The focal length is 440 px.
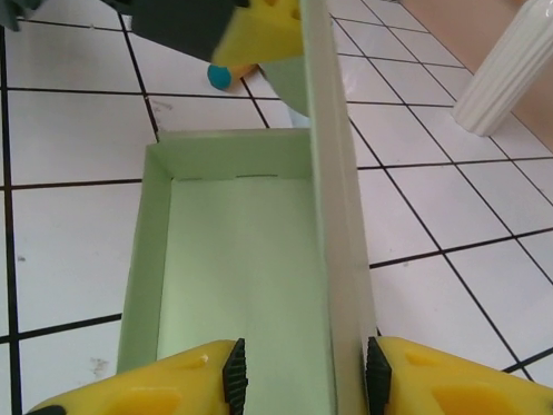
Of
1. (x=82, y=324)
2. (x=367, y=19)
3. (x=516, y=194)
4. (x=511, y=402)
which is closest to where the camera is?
(x=511, y=402)

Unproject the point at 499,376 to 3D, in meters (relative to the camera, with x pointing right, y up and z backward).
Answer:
(0.036, -0.027, -0.069)

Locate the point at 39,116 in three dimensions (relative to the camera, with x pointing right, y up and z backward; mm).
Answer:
(-169, 65, -320)

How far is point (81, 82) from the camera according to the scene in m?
0.36

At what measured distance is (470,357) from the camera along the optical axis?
0.29m

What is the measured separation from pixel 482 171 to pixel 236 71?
0.923ft

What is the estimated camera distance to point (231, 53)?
157 mm

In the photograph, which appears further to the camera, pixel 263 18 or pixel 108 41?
pixel 108 41

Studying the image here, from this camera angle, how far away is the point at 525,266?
1.246 ft

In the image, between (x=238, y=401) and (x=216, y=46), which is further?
(x=216, y=46)

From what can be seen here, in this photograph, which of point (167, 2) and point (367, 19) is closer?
point (167, 2)

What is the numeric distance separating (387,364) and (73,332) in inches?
7.77

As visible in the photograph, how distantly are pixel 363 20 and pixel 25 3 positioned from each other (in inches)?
23.70

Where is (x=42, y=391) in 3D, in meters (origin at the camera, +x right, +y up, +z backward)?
(-0.107, -0.084, -0.206)

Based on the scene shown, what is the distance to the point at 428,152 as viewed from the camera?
0.46m

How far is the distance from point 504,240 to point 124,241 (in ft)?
1.07

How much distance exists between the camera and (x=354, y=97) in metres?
0.48

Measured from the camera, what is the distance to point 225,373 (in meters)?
0.08

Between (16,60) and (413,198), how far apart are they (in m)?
0.35

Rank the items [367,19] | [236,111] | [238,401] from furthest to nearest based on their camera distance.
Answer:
[367,19] > [236,111] > [238,401]

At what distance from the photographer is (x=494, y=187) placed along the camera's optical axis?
17.82 inches

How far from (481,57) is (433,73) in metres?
0.14

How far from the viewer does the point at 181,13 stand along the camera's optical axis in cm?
14.6
